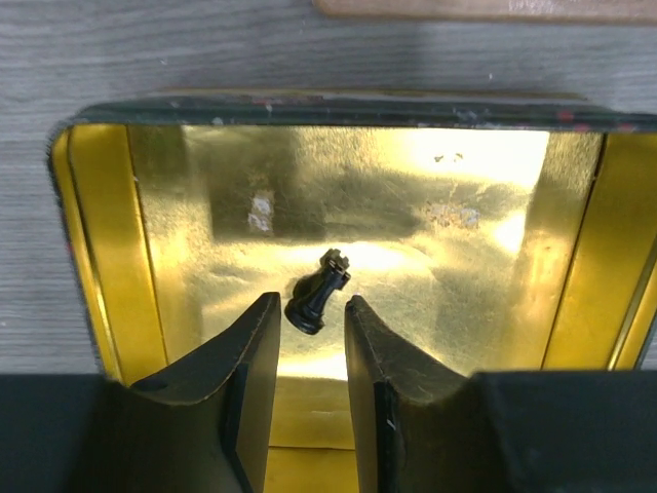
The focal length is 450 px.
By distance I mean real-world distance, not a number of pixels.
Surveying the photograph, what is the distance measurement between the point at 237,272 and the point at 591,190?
13.9 centimetres

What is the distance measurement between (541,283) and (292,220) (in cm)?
10.4

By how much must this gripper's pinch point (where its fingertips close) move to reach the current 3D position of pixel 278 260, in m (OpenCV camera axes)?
(-0.014, -0.014, 0.031)

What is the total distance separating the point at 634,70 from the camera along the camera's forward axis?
0.494 ft

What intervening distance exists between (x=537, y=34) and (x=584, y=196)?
2.37 inches

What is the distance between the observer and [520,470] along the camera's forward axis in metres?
0.030

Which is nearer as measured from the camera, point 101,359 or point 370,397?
point 370,397

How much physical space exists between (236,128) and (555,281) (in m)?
0.138

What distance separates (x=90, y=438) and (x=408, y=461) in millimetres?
38

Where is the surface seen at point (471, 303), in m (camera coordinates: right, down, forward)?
(0.060, 0.024, 0.186)

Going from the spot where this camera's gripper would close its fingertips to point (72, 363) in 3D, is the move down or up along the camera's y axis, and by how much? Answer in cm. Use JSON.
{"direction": "down", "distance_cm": 3.6}

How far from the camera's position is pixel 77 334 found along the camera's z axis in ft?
0.663

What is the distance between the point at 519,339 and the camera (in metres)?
0.192

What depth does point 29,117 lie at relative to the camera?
0.162m

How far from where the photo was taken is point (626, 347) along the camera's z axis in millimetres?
137

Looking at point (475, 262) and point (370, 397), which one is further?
point (475, 262)

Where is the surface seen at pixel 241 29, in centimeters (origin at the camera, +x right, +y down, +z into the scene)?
(-2.9, -7.3, 14.8)

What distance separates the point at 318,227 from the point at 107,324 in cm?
8.2

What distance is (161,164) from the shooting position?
0.164 metres

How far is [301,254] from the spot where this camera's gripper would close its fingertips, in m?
0.034

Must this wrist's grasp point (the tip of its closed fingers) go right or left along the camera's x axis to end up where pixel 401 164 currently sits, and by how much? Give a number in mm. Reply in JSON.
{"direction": "right", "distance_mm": 33}

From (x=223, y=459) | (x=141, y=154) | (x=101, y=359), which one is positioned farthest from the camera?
(x=141, y=154)

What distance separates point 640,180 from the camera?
136mm

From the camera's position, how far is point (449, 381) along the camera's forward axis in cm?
7.5

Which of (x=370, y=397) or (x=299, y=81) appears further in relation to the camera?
(x=299, y=81)

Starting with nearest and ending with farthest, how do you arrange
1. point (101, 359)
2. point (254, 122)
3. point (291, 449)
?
1. point (254, 122)
2. point (101, 359)
3. point (291, 449)

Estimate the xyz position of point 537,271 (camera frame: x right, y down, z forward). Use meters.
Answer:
(0.083, 0.010, 0.178)
